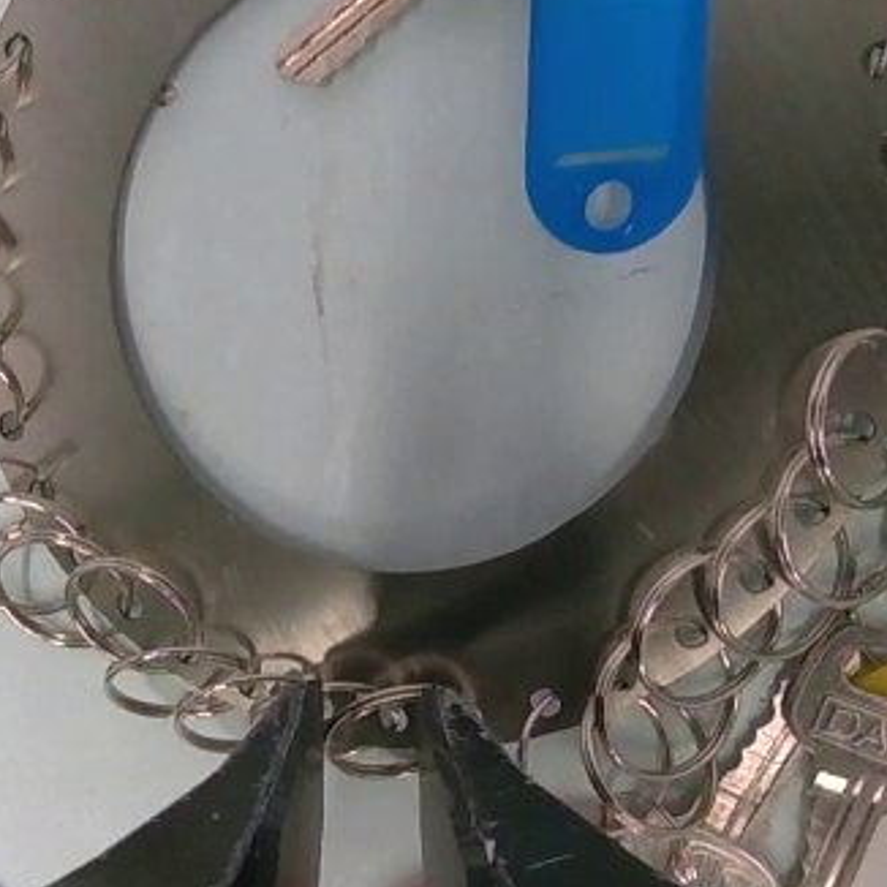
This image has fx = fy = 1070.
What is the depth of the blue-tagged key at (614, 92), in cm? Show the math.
Real span: about 2.2 cm
Edges: (528, 90), (702, 95)
Span in the image = sqrt((702 - 528)^2 + (95 - 90)^2) = 174 px
Depth = focal length * real span / span in the image = 1070 * 2.2 / 174 = 13.5 cm
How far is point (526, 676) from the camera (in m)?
0.159
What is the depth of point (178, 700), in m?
0.172
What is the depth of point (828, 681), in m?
0.150
